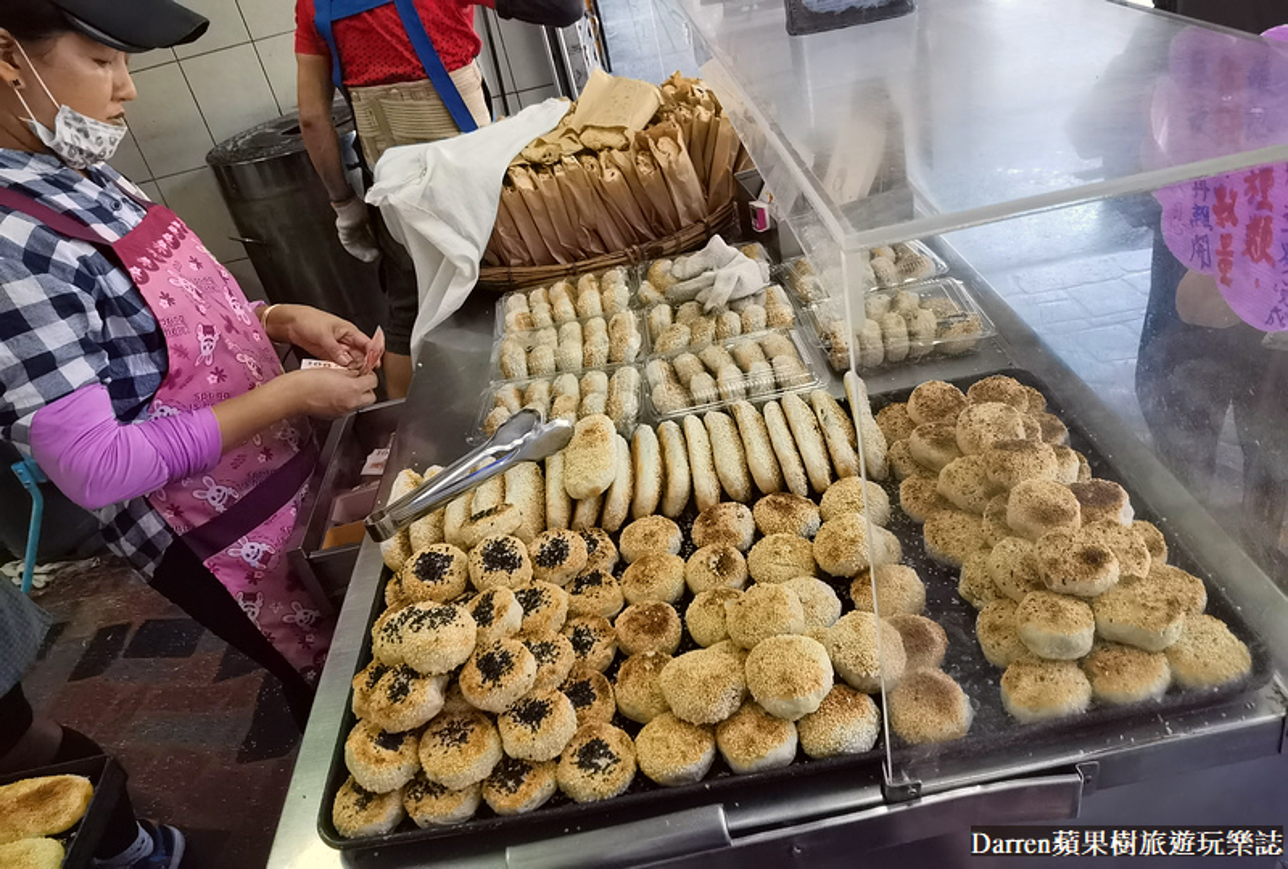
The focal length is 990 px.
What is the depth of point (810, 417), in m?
1.036
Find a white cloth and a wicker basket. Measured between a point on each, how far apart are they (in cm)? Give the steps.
White cloth: at (451, 203), depth ≈ 144.0 cm
Wicker basket: at (612, 259), depth ≈ 146.0 cm
Difference in the image plane ≈ 24.7 cm
Depth difference = 146.0 - 144.0 = 2.0 cm
Straight-line distance = √(difference in the image plane² + depth difference²) = √(24.7² + 2.0²) = 24.8 cm
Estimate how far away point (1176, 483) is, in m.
0.841
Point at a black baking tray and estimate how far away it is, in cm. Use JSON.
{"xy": [871, 761], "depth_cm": 75.7}
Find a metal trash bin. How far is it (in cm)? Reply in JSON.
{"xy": [295, 221], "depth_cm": 238.4}
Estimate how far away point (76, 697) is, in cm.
187.8
